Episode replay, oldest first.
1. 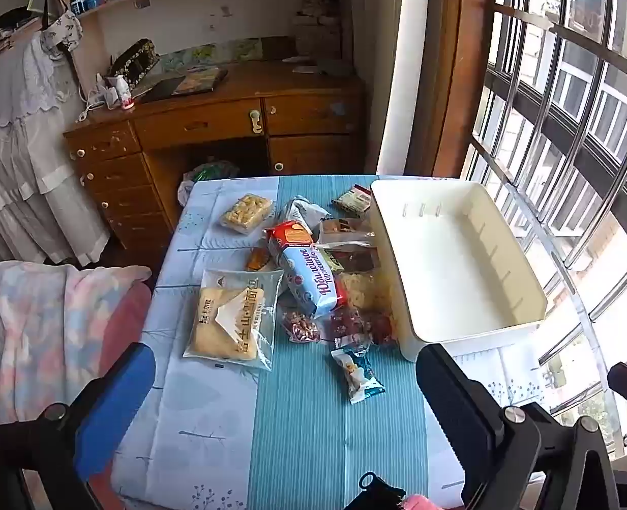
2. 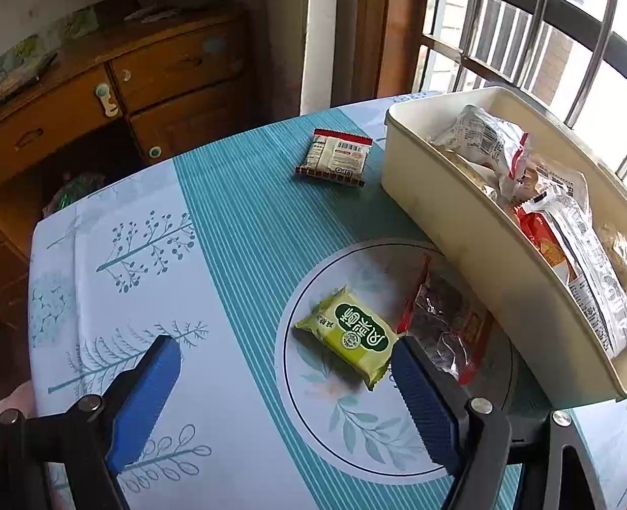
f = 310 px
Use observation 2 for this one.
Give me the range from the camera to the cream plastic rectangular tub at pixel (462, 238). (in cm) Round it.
24 cm.
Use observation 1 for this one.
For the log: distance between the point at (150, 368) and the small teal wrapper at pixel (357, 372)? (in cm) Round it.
34 cm.
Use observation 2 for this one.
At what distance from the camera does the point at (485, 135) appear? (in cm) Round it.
27 cm.
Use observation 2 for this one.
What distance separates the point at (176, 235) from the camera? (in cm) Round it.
28 cm.
